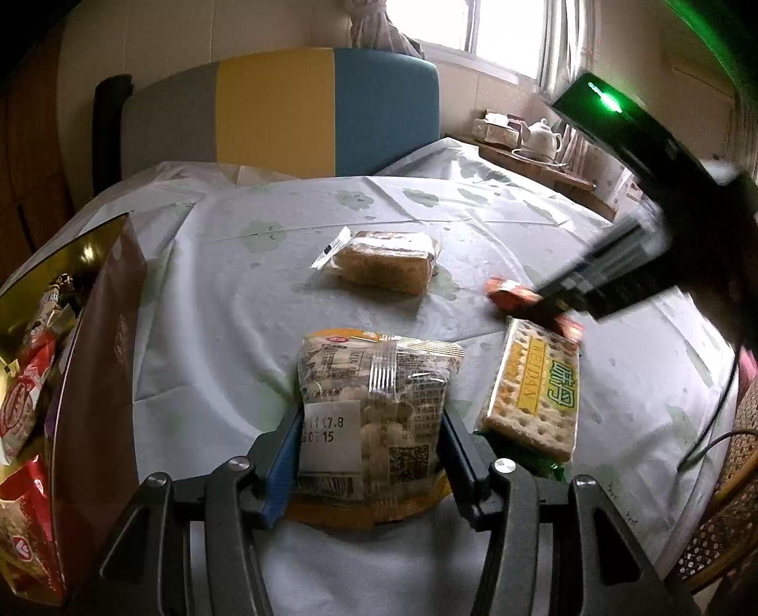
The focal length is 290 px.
(1) The cake less wide than 100 mm?
Solution: yes
(2) Please tell me the depth of the chair as seen from the camera.
Solution: The chair sits about 652 mm away.
